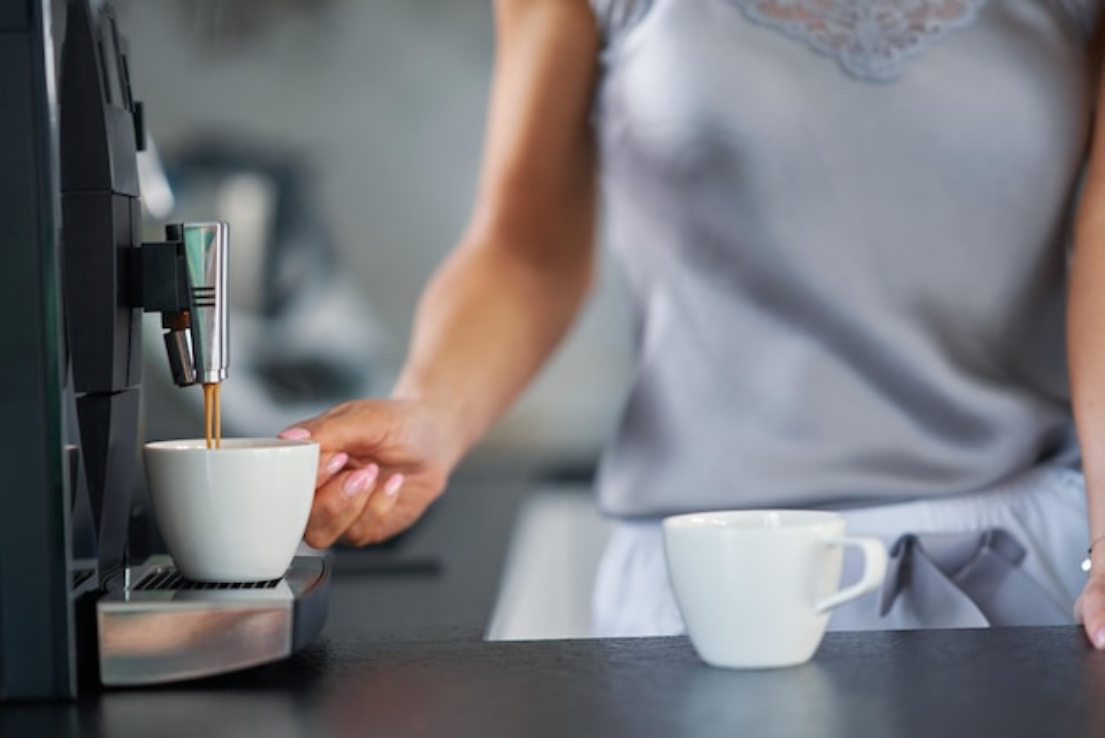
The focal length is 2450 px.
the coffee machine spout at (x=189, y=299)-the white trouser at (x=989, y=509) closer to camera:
the coffee machine spout
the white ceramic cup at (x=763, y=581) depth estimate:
1.29 m
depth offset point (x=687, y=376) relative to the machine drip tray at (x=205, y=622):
0.69 m
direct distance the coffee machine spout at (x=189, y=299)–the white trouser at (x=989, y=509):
0.77 m
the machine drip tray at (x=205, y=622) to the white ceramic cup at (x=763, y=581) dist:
0.30 m
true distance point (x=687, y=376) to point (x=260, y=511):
0.69 m
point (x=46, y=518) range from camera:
1.28 m
